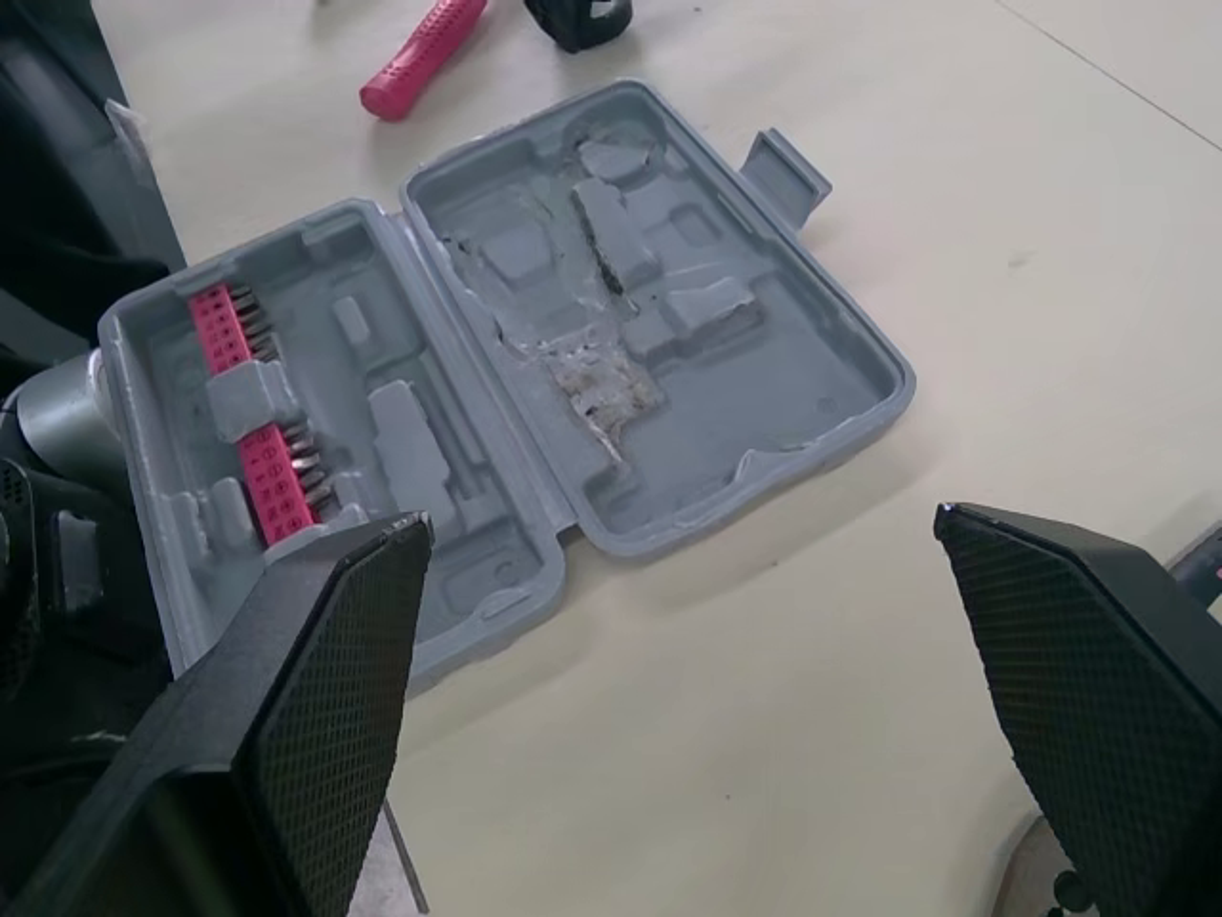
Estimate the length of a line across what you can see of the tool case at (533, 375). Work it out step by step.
True size ~ 24.7 cm
Opposite edges: (148, 548), (807, 254)
Size in pixels = sqrt((807 - 148)**2 + (548 - 254)**2) = 722 px
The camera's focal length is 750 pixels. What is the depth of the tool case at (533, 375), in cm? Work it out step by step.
Depth = focal length * true size / size in pixels = 750 * 24.7 / 722 = 25.7 cm
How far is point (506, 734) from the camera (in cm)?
22.5
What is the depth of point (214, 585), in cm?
24.1
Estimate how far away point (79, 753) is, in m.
0.269
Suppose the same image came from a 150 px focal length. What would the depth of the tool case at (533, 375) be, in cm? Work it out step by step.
Depth = focal length * true size / size in pixels = 150 * 24.7 / 722 = 5.1 cm
